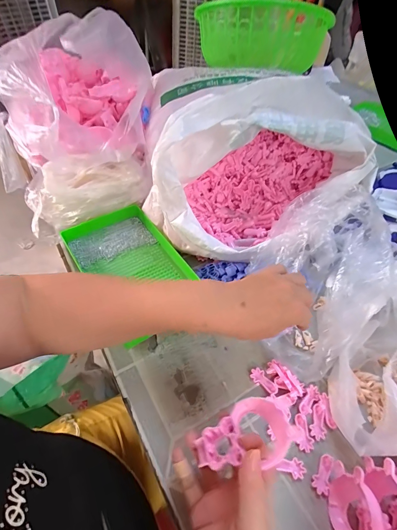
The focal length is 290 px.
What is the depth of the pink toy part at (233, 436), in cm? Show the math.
Endpoints: (194, 440), (294, 440)
Actual size ≈ 9.8 cm
Size in pixels = 294 - 194 = 100 px
Distance = focal length · actual size / size in pixels = 290 · 9.8 / 100 = 28.4 cm
